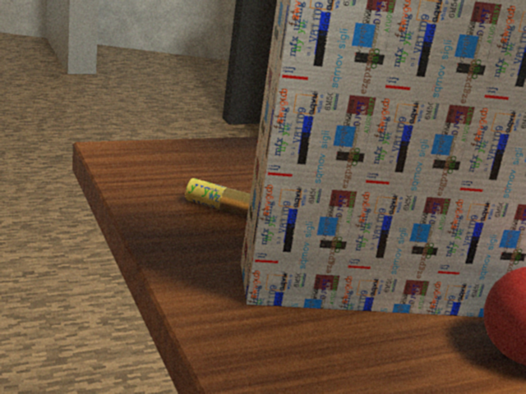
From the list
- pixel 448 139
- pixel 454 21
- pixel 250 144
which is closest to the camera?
pixel 454 21

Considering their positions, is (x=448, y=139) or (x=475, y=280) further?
(x=475, y=280)

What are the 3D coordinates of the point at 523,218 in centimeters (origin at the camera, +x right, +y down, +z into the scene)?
(16.4, 1.4, 48.6)

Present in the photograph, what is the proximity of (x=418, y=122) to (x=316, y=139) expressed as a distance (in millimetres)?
60

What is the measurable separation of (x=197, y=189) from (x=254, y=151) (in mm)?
139

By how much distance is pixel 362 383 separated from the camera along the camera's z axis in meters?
0.437

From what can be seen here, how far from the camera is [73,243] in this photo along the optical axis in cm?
219.4

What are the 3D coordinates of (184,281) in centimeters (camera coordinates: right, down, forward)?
(-5.2, 5.6, 50.9)

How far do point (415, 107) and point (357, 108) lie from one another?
0.034 meters

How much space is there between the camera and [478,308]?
1.684 ft

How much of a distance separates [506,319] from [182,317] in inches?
7.60

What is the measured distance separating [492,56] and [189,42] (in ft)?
12.311

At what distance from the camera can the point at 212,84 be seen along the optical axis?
12.140ft

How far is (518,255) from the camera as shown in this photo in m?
0.498

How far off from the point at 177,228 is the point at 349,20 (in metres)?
0.225

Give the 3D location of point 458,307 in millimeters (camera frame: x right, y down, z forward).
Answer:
(129, 73, 511)

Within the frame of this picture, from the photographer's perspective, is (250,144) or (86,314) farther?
(86,314)

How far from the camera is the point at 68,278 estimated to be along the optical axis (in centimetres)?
202.8

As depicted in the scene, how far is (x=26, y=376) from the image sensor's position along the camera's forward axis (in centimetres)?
166.4

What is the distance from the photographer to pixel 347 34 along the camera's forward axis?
42.2cm

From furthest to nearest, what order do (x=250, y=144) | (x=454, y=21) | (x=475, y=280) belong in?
(x=250, y=144)
(x=475, y=280)
(x=454, y=21)

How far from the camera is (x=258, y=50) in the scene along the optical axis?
3134 millimetres
